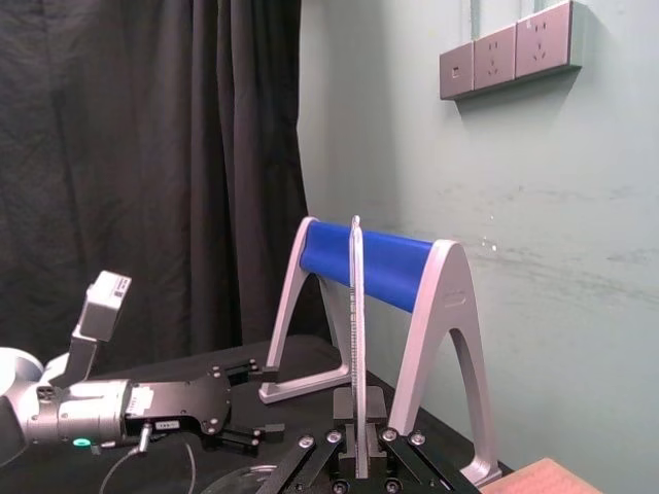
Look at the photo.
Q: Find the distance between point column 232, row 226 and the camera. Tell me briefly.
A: From the viewpoint of this photo, point column 232, row 226 is 105.1 cm away.
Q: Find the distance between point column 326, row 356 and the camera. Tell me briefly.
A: From the viewpoint of this photo, point column 326, row 356 is 76.1 cm away.
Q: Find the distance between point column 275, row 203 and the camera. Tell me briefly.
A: From the viewpoint of this photo, point column 275, row 203 is 104.7 cm away.
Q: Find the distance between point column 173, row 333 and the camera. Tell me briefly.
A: From the viewpoint of this photo, point column 173, row 333 is 114.6 cm away.
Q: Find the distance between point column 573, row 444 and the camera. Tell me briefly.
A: From the viewpoint of this photo, point column 573, row 444 is 67.0 cm away.
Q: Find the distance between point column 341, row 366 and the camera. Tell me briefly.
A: From the viewpoint of this photo, point column 341, row 366 is 68.3 cm away.
